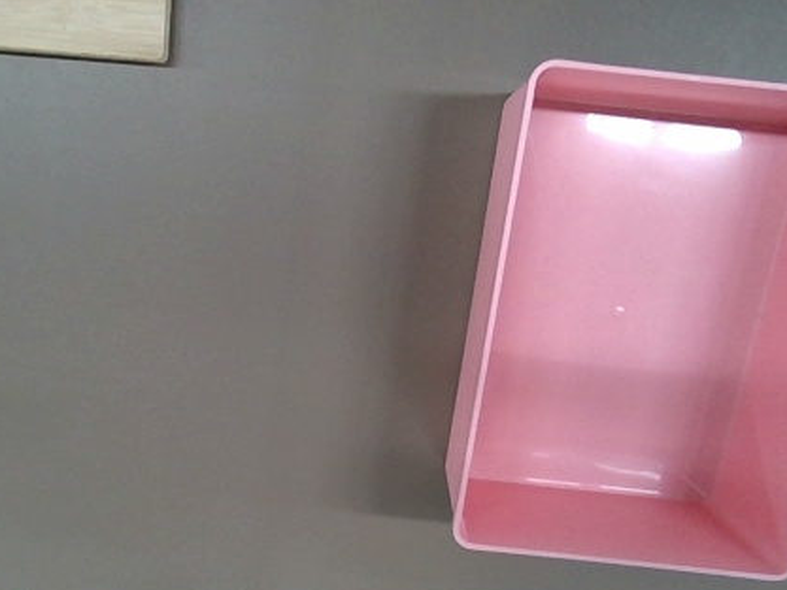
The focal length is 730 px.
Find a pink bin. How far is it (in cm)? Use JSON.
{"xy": [689, 244], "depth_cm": 54.4}
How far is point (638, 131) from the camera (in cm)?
52.5
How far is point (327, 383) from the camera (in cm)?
58.2
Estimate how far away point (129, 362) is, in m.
0.583
